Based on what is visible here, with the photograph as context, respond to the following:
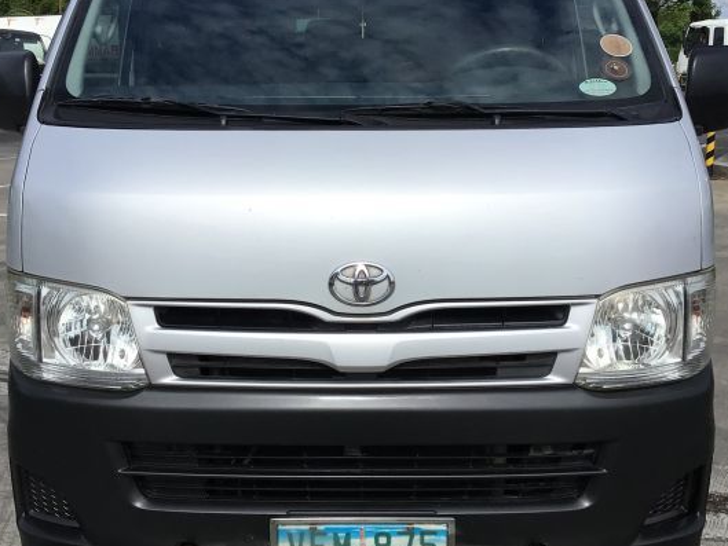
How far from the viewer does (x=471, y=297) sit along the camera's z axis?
8.48 ft

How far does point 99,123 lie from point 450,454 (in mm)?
1357

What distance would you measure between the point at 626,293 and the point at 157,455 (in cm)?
126

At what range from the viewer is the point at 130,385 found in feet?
8.54

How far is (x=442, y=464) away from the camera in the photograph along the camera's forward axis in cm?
263

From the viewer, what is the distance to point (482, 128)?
114 inches

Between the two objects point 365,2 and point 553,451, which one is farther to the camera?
point 365,2

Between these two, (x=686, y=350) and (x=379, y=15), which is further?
(x=379, y=15)

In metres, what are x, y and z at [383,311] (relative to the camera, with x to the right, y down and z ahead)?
(0.05, 0.09, 2.57)

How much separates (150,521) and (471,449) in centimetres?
83

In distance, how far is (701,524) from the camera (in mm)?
2807

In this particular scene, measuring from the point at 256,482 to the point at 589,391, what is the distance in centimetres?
87

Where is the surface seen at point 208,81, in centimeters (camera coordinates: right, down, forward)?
(-48, -59, 317)

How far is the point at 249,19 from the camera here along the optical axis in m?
3.32

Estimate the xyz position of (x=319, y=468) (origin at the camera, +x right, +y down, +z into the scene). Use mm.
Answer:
(-111, 490, 2623)

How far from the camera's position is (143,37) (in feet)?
10.8

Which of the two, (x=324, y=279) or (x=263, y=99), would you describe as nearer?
(x=324, y=279)

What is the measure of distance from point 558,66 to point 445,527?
1477 millimetres

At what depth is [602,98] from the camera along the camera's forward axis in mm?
3123

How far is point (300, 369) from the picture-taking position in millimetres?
2593

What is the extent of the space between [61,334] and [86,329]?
75 mm
